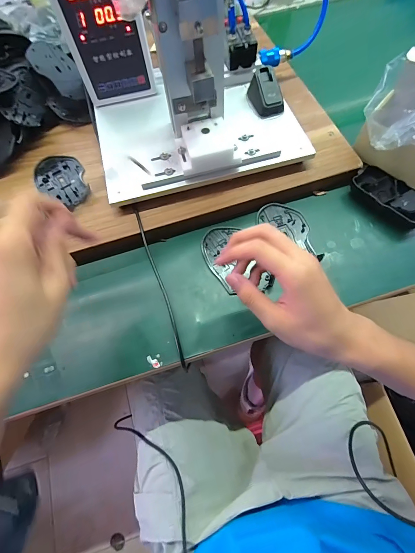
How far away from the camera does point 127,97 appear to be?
1.581 ft

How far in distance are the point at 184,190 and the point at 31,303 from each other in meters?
0.275

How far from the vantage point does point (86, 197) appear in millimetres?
431

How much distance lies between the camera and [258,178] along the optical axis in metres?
0.420

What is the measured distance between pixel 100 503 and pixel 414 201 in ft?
3.801

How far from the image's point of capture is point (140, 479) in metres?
0.458

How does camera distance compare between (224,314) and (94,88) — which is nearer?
(224,314)

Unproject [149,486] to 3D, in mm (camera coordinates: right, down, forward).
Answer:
(-88, 318, 434)

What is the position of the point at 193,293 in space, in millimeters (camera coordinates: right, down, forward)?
(-19, 24, 388)

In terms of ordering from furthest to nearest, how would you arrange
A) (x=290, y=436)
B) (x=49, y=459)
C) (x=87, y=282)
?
(x=49, y=459) → (x=290, y=436) → (x=87, y=282)

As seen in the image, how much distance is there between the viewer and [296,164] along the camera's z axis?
1.428 feet

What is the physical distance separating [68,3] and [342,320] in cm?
49.5

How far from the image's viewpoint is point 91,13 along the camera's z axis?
1.228 feet

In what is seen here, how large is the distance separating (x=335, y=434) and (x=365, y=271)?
0.252 m

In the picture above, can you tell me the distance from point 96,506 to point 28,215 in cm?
106.1

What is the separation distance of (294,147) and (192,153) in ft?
0.508

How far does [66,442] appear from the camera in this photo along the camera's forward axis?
1000 mm

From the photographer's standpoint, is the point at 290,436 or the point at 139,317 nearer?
the point at 139,317

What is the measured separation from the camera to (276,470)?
1.393ft

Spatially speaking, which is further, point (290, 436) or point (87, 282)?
point (290, 436)

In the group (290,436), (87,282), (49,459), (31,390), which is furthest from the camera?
(49,459)

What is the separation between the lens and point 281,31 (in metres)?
0.715

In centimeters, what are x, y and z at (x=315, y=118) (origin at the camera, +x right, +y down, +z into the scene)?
(18.1, -26.5, 48.1)
